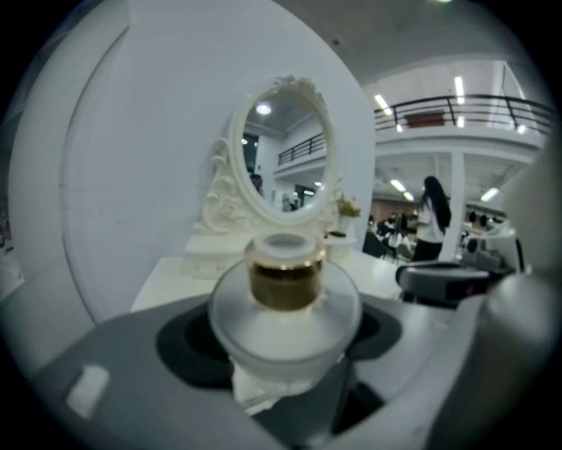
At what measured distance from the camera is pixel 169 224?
380 mm

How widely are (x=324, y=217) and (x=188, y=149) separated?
0.641 metres

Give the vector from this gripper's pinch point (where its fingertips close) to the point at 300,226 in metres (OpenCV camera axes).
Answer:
(0.076, -0.049, 0.478)

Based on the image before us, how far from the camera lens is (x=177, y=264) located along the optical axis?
1.178 feet

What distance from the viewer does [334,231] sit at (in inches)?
27.20

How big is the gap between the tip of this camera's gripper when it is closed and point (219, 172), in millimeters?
417

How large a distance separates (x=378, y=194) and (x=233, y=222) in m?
5.835

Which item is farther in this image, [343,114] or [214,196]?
[343,114]

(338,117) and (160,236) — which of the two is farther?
(338,117)

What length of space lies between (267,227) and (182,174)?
1.195ft

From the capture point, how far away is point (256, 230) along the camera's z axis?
1.637 ft

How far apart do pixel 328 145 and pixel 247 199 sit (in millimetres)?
514

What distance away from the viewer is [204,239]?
380 millimetres

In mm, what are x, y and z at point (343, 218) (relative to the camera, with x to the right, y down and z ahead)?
(364, -40, 739)

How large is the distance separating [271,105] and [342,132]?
1.597 ft

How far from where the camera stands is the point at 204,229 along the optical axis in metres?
0.403

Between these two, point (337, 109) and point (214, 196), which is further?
point (337, 109)

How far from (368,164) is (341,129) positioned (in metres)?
0.414

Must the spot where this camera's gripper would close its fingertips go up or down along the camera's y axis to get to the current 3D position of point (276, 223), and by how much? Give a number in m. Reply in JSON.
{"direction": "up", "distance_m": 0.060}

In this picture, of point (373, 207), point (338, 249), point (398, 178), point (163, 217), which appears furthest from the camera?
point (373, 207)

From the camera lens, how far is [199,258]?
306 mm

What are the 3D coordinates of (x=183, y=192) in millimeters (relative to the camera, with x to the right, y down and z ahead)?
(-337, -114, 385)

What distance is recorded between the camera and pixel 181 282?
0.285 m

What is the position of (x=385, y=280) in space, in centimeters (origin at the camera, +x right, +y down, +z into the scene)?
(40.1, 21.7, 41.8)

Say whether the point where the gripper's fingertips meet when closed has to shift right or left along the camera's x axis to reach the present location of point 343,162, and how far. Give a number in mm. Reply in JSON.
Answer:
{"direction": "right", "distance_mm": 369}

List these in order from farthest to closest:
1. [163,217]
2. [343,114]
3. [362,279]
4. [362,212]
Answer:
[362,212] → [343,114] → [362,279] → [163,217]

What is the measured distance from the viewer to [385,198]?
440.1 cm
